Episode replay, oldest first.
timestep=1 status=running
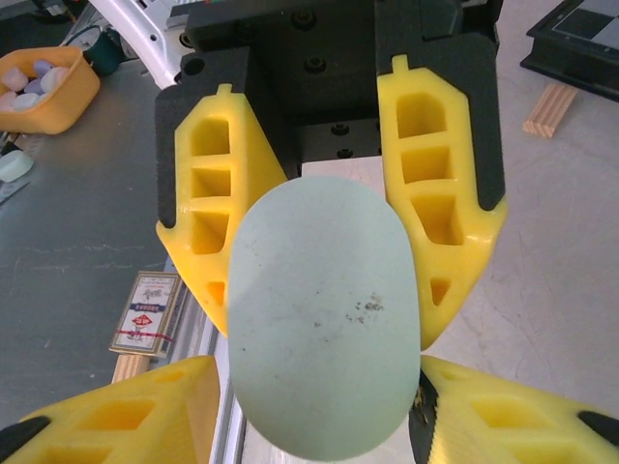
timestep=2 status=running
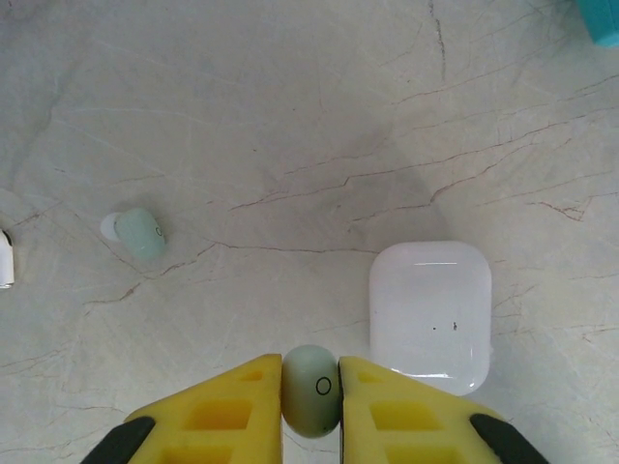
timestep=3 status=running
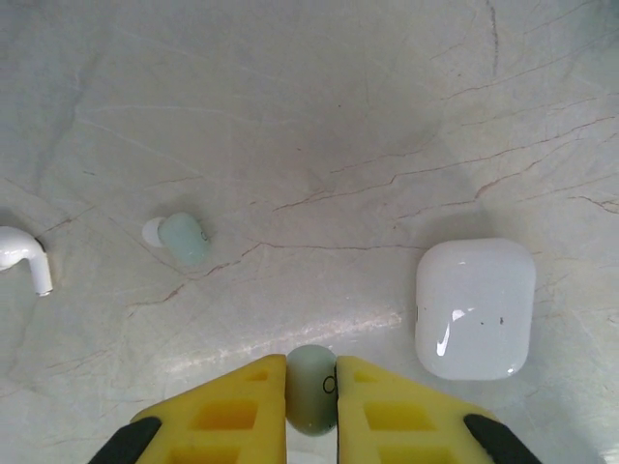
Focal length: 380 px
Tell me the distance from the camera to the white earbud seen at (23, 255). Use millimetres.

156

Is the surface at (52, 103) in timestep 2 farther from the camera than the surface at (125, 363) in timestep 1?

no

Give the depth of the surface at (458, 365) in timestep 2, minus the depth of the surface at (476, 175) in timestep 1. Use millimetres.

57

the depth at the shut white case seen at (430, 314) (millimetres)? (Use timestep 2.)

137

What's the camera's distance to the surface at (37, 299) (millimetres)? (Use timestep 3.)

170

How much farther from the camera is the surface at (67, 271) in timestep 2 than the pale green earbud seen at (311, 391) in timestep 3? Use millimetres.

82

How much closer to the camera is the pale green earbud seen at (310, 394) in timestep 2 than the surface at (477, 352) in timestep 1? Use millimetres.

228

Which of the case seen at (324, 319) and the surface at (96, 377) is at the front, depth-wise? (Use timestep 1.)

case seen at (324, 319)

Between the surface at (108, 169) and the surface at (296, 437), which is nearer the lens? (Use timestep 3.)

surface at (108, 169)

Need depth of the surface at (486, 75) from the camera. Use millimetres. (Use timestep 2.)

146

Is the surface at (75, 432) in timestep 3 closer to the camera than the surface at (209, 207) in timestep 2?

no

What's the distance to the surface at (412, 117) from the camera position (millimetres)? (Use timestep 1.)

91

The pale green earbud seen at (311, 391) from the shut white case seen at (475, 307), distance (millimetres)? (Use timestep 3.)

86

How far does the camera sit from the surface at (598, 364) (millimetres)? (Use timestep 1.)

284

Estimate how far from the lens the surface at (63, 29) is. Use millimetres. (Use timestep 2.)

158

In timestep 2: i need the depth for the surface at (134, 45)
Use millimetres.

156

